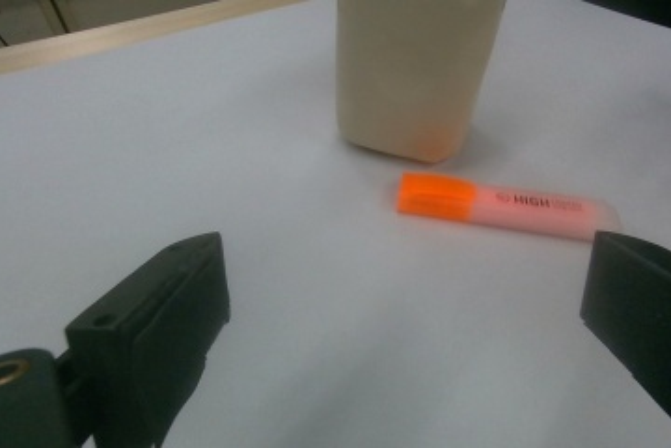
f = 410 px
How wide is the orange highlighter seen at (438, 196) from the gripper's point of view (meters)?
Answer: 0.021
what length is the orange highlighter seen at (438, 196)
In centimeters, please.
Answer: 12.1
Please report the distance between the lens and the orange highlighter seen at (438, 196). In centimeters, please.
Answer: 21.7
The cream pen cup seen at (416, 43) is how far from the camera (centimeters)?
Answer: 19.4
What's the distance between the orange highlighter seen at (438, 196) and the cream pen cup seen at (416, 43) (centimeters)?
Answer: 7.7
